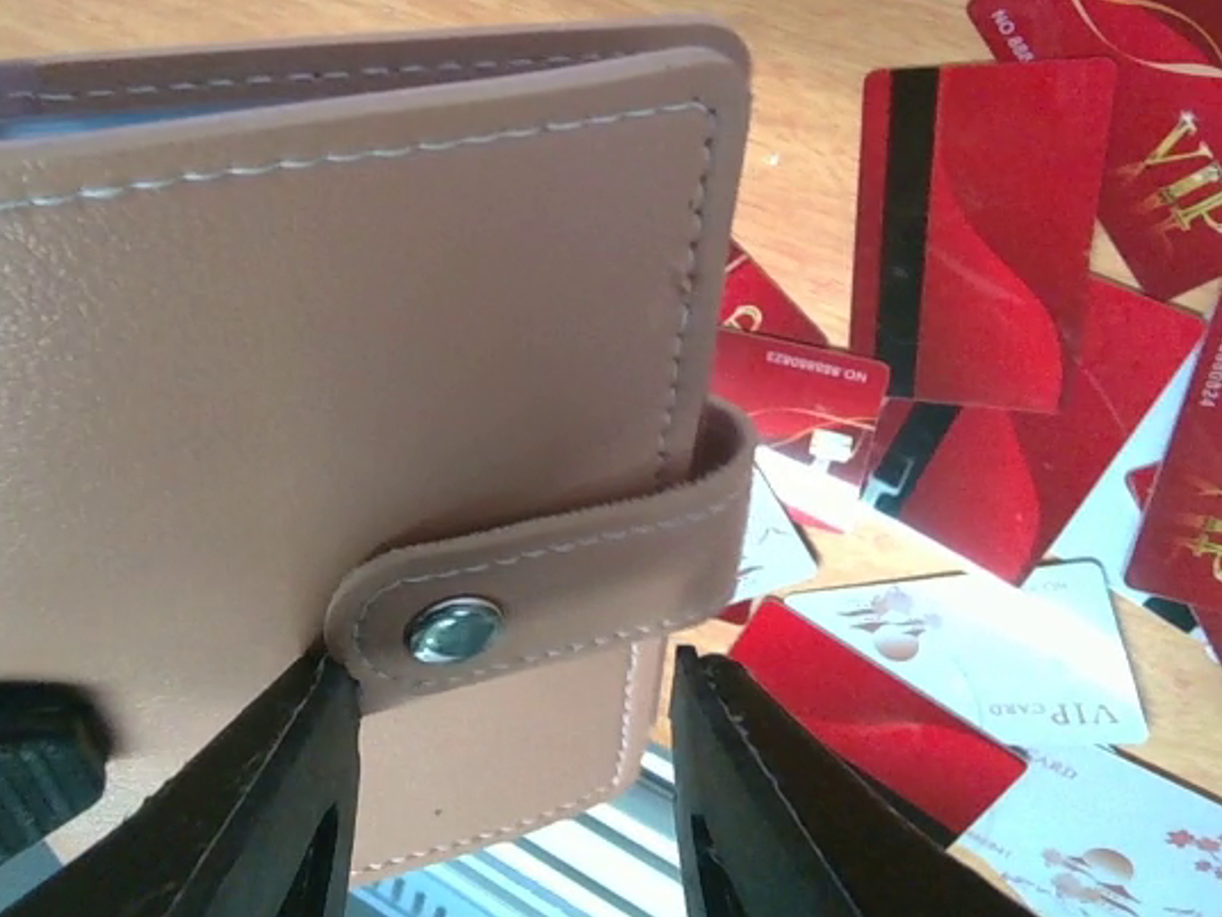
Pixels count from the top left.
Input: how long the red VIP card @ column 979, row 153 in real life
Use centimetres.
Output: 9 cm
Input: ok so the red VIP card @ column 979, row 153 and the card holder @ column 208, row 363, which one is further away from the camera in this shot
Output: The red VIP card
